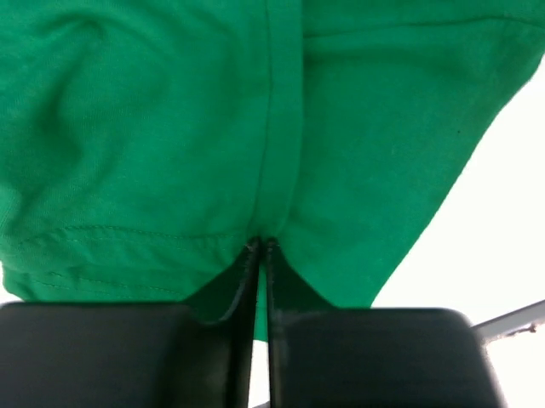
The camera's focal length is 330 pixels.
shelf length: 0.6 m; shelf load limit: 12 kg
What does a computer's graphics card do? It processes and renders the images shown on the screen.
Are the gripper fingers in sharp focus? No, they're blurry.
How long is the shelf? 0.6 m
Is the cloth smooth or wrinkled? The cloth is wrinkled, with some soft folds in it.
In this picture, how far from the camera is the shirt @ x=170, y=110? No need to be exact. 12 centimeters
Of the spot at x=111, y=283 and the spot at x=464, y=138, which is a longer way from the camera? the spot at x=111, y=283
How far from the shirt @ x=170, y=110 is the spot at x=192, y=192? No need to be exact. 3 centimeters
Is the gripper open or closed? The gripper is closed, or very nearly so, with its fingertips together.
